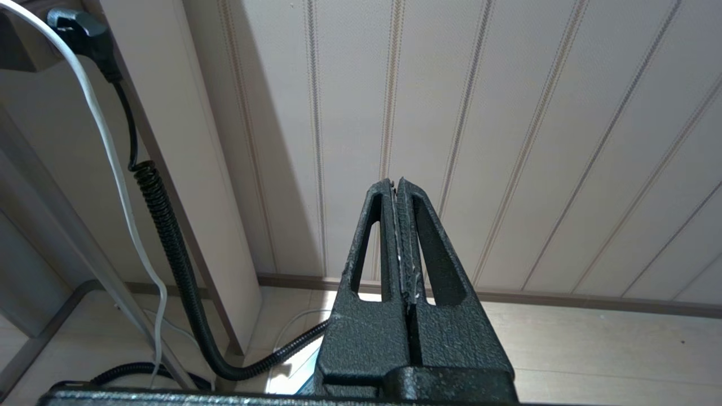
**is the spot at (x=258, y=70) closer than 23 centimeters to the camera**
Nope.

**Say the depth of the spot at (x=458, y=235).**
~71.4 centimeters.

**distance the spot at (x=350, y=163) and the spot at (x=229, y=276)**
~30.7 centimeters.

